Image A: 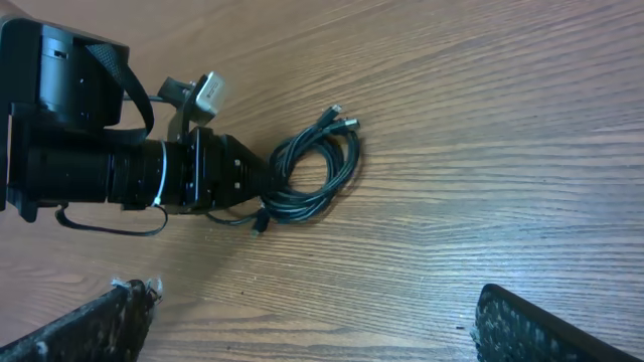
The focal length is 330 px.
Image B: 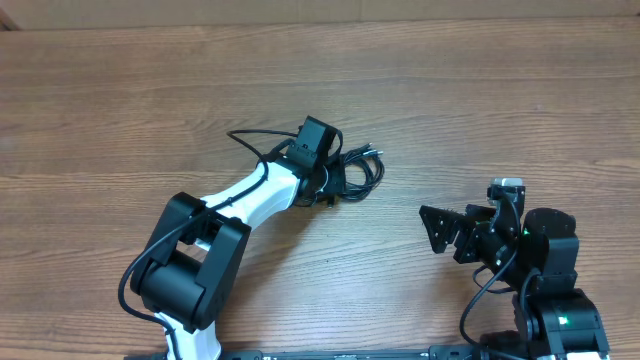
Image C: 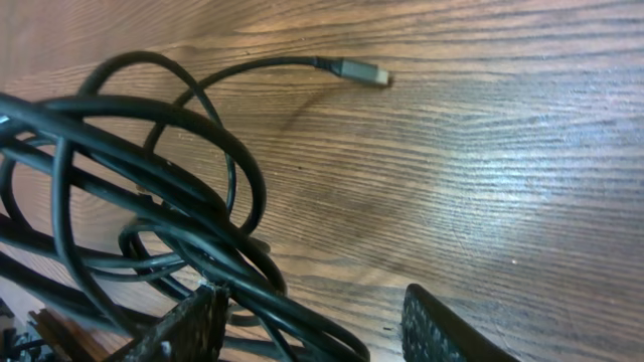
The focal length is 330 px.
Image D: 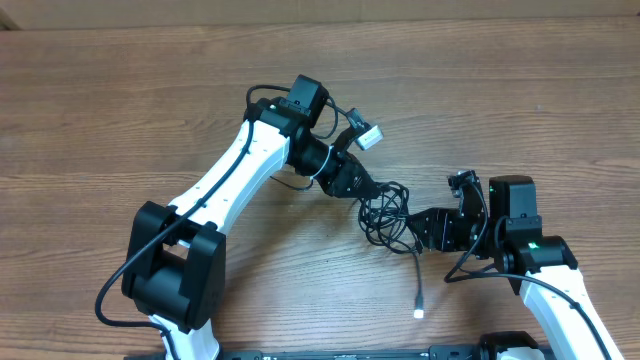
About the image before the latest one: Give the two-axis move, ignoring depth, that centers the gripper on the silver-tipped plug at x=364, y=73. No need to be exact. right: 3 centimeters; up: 5 centimeters
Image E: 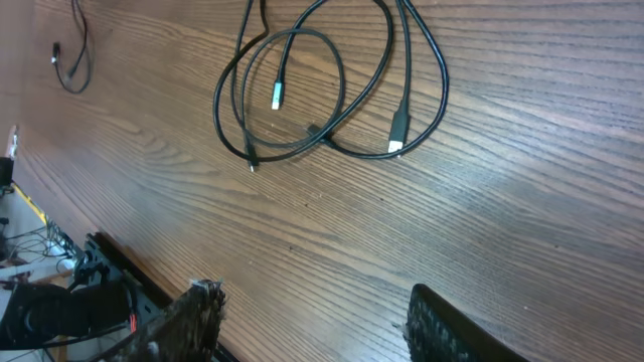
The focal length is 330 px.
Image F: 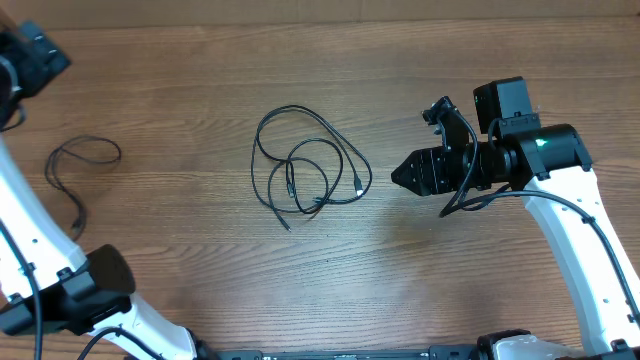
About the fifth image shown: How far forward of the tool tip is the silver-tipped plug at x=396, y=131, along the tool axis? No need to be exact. 21 centimeters
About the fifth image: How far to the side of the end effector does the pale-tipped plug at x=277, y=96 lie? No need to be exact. left: 5 centimeters
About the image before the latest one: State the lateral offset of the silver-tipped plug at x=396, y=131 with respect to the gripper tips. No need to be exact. right: 7 centimeters
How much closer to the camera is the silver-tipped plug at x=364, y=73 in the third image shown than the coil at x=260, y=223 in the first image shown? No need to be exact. 15 centimeters
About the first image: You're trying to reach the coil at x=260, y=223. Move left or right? left
